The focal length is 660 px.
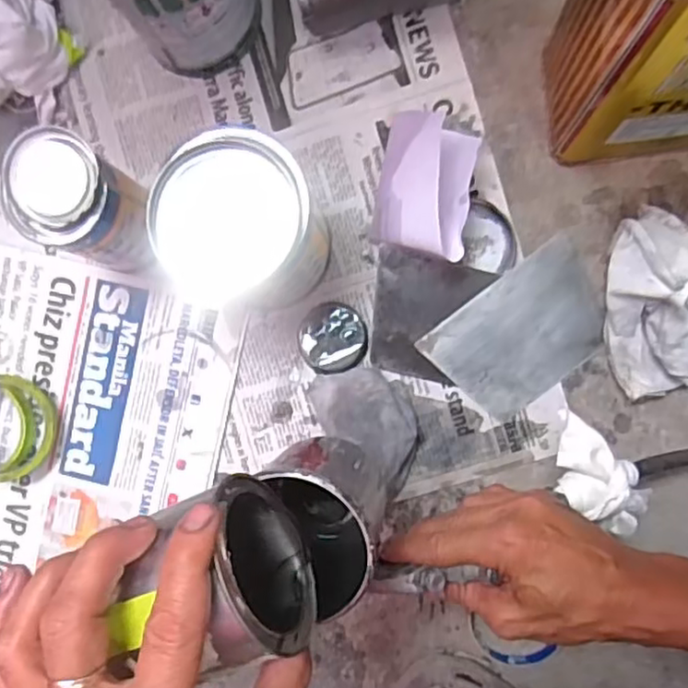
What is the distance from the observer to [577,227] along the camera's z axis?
54.9cm

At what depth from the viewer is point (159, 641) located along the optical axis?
0.695 ft

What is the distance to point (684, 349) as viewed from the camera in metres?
0.508

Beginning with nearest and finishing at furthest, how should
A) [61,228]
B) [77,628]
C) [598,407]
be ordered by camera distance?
[77,628]
[61,228]
[598,407]

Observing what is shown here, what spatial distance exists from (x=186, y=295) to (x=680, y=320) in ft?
1.299

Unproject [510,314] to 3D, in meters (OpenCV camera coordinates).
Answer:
(0.136, -0.020, 0.546)

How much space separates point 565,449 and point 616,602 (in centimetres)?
12.2

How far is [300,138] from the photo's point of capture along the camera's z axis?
1.888 ft

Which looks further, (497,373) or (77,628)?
(497,373)

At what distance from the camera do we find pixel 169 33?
515 mm

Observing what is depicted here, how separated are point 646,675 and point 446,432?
0.262m

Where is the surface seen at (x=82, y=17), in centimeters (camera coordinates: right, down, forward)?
(-22.2, -27.1, 59.6)

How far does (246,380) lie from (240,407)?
0.024m

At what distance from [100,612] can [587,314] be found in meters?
0.443

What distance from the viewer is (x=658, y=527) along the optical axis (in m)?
0.539

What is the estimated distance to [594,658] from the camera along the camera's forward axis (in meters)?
0.534

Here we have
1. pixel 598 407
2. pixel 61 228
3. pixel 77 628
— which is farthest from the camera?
pixel 598 407

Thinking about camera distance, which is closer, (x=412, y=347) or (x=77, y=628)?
(x=77, y=628)

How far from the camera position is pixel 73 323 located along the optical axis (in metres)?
0.584

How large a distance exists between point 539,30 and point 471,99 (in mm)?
75

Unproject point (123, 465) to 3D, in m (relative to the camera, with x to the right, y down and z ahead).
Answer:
(-0.193, 0.110, 0.571)

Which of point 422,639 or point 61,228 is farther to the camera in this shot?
point 422,639

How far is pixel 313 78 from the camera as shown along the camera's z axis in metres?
0.574
